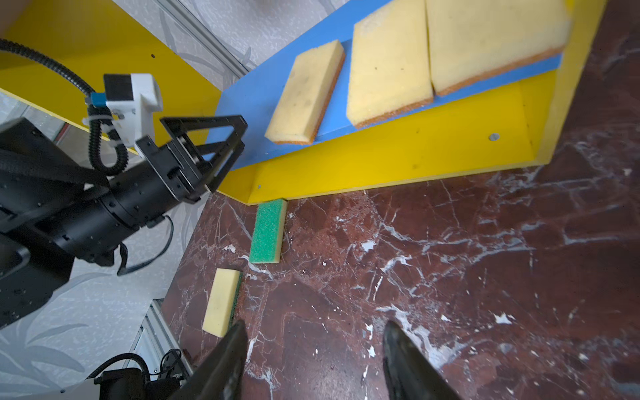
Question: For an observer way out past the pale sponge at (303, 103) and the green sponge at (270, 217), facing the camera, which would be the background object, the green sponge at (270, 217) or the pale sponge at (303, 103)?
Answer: the pale sponge

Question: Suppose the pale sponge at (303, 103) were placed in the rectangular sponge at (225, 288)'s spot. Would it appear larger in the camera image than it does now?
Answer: no

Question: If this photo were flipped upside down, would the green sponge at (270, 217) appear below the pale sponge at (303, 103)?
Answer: no

